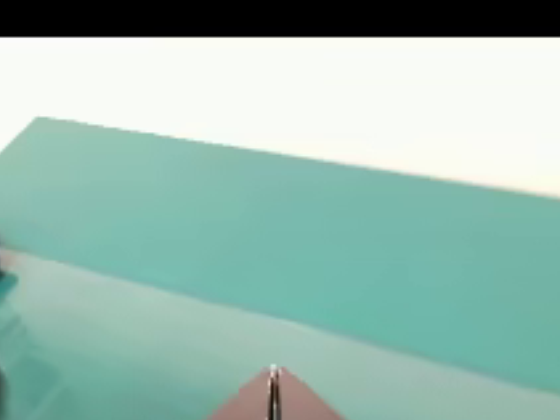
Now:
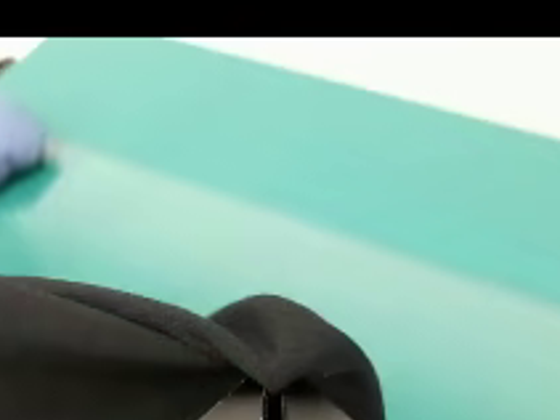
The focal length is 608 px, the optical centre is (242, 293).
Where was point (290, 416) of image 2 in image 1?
on the gripper
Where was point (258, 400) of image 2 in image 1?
on the gripper
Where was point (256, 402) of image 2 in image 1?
on the gripper
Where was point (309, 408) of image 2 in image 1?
on the gripper
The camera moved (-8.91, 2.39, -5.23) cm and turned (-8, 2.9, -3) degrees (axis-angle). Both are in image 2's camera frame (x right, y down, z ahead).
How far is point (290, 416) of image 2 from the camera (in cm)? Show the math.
Match in image 1: it moves with the camera, so can't triangulate
Estimated depth ≈ 13.7 cm
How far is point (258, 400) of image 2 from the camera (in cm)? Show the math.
Match in image 1: it moves with the camera, so can't triangulate
Estimated depth ≈ 14.2 cm
